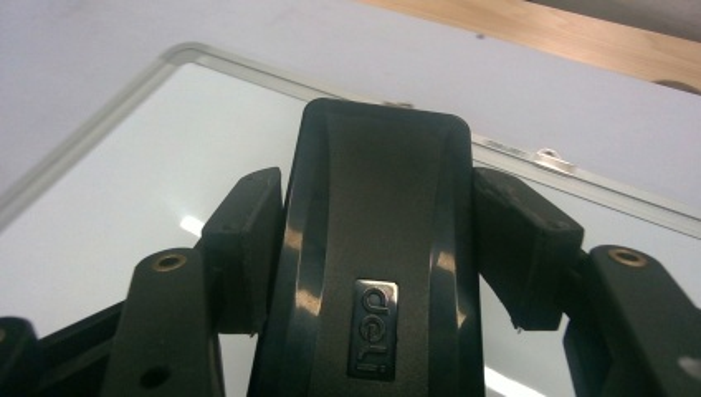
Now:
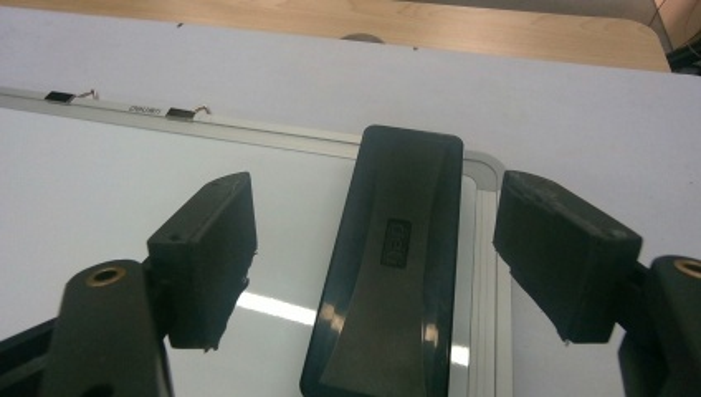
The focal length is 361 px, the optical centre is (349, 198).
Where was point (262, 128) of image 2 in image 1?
[659, 204]
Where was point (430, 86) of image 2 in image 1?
out of view
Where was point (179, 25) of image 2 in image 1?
[479, 36]
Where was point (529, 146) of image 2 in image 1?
out of view
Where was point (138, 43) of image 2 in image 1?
[436, 50]
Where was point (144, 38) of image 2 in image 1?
[442, 45]
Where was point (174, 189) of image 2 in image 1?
hidden
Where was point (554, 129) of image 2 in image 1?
out of view
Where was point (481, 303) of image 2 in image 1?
out of view
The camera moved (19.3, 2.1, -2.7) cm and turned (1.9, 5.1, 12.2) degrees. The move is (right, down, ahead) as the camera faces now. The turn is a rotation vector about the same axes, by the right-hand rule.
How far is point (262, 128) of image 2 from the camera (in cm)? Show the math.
In image 1: (659, 204)
Lens distortion: small
With the camera's turn undone = (659, 204) rotated by (-1.9, -5.1, -12.2) degrees = (603, 157)
Shift in x = 603 - 262 = 341 px
Pixels from centre = 603 - 349 = 254 px
Depth = (focal length × move right - pixels from centre × move ahead) / shift = (361 × 19.3 - 254 × (-2.7)) / 341 = (6967.3 - (-685.8)) / 341 = 7653.1 / 341 = 22.4 cm
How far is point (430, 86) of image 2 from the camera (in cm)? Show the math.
In image 1: out of view, so can't triangulate
Depth by eye ≈ 25.5 cm
